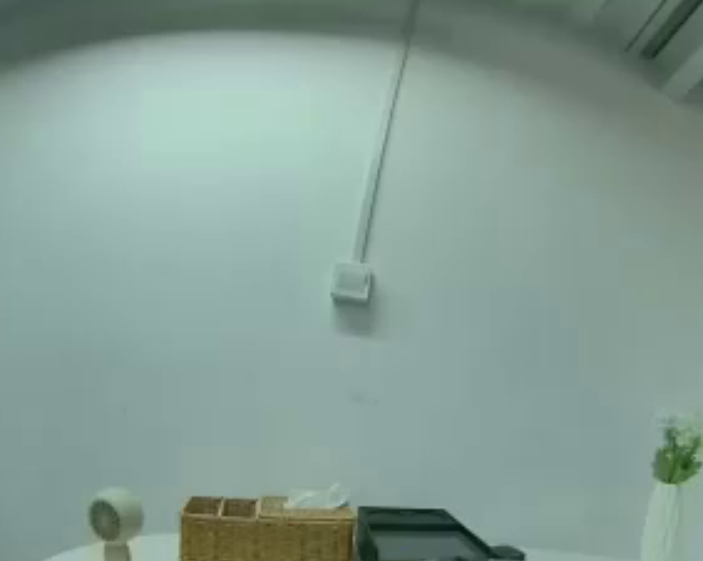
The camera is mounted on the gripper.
Looking at point 177,172 and point 272,527, the one further back is point 177,172.
The depth of point 691,170 is 103 cm.
A string stretched from point 480,175 to point 433,534 would measure 94 cm.
The straight-line distance between point 691,170 and point 224,95 is 161 cm.
